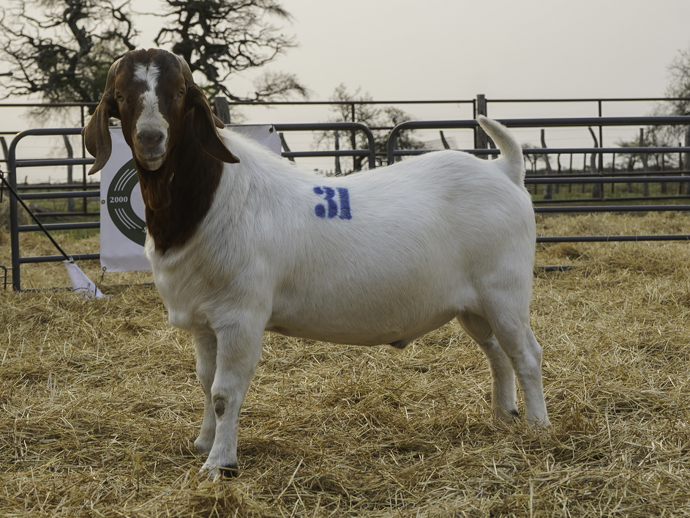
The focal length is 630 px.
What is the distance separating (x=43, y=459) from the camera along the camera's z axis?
95.0 inches

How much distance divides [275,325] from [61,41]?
22569mm

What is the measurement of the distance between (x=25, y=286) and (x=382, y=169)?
15.5 ft

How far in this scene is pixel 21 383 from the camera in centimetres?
336

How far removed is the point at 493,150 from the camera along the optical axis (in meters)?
6.31

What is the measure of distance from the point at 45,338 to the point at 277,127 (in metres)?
2.87

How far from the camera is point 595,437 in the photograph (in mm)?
2468

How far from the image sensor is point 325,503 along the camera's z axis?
2.05 m

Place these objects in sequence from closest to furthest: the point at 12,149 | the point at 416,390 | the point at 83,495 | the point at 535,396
the point at 83,495 → the point at 535,396 → the point at 416,390 → the point at 12,149

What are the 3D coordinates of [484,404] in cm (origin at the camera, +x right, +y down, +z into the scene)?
(65, 68, 296)

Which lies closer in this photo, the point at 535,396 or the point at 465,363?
the point at 535,396

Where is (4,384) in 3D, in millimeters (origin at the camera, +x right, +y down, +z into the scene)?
(-1791, 659, 3257)

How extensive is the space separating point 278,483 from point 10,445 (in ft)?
3.90

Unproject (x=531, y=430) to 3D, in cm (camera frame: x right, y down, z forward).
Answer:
(74, 68, 249)

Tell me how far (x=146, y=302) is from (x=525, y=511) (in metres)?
3.86

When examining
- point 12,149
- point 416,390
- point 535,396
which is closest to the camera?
point 535,396

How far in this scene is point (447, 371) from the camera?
3.55 metres

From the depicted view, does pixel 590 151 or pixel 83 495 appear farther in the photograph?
pixel 590 151

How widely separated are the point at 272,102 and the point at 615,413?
9.55m

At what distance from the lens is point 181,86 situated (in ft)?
6.69

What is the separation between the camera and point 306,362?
12.5ft

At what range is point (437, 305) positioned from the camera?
2479 millimetres

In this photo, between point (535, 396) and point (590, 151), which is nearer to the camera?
point (535, 396)
